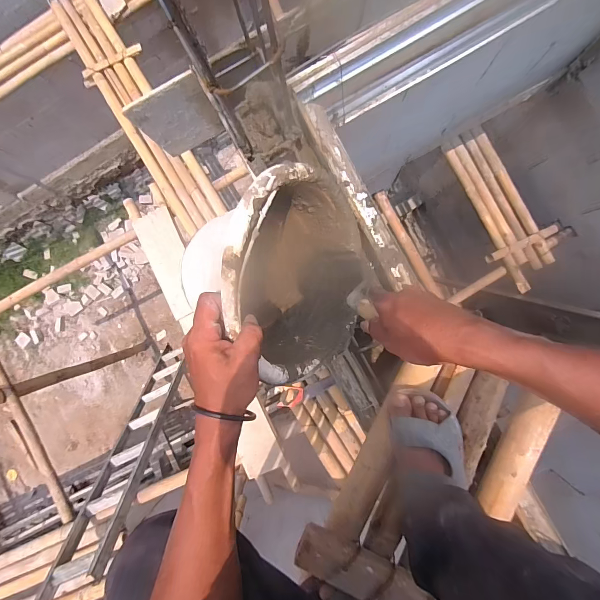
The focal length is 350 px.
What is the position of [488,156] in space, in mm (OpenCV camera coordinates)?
(1116, -855, 2109)

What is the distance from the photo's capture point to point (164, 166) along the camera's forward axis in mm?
2152

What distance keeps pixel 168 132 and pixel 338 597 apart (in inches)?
36.88

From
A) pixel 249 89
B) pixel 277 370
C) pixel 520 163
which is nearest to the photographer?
pixel 277 370

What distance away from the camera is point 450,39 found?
0.744m

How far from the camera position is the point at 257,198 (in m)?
0.350

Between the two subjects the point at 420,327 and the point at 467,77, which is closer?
the point at 420,327

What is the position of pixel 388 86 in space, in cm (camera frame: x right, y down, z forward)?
(20.0, -48.5, 79.6)

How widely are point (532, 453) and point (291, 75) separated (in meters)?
0.735

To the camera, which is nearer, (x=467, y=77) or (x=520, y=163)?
(x=467, y=77)

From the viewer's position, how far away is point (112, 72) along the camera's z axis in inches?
87.35

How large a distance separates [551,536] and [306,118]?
81.8cm

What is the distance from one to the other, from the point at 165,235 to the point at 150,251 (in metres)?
0.146

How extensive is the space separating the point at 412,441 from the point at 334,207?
346 mm

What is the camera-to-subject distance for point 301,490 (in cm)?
223.8

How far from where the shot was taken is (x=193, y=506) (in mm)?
303

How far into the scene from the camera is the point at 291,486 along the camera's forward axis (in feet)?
7.280

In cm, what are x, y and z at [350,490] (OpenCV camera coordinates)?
(7.9, 30.3, 57.9)

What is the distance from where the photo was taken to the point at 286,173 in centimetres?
38.4

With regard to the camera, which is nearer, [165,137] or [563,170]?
[165,137]

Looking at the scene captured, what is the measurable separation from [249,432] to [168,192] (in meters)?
1.633

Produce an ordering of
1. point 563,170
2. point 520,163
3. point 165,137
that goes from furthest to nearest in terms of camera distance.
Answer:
point 520,163 → point 563,170 → point 165,137

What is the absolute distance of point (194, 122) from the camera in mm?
804
